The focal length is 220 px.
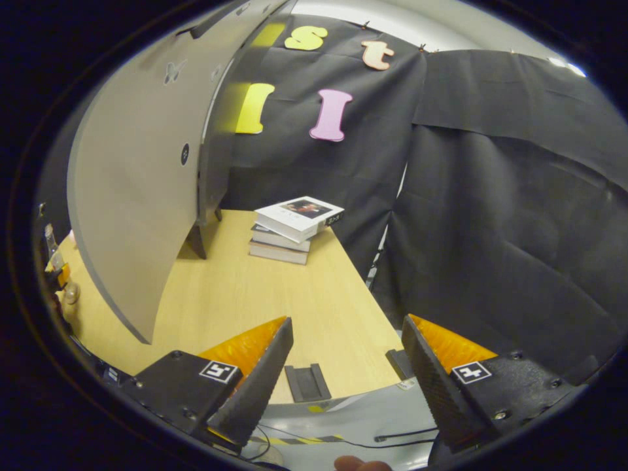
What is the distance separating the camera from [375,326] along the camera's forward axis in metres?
0.389

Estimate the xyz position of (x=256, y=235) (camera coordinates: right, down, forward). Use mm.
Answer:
(-153, 0, 538)

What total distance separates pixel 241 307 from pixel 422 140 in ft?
3.404

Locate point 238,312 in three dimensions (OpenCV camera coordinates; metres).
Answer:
(-0.159, 0.173, 0.384)

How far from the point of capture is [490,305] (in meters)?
0.566

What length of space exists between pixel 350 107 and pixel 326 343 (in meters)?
0.979

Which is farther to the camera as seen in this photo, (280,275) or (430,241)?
(430,241)

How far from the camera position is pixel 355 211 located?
3.267ft

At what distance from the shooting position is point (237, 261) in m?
0.526

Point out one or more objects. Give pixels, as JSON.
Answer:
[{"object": "open door", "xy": [129, 197]}, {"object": "bottle", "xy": [57, 260]}]

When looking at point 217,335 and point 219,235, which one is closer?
point 217,335

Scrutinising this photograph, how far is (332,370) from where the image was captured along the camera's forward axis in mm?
288

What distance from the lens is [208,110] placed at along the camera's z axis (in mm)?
321

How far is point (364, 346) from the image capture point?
34.1cm

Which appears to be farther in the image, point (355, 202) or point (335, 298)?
point (355, 202)

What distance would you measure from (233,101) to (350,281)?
643 millimetres

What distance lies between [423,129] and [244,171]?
84.5 cm

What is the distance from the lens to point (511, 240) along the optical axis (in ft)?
1.630
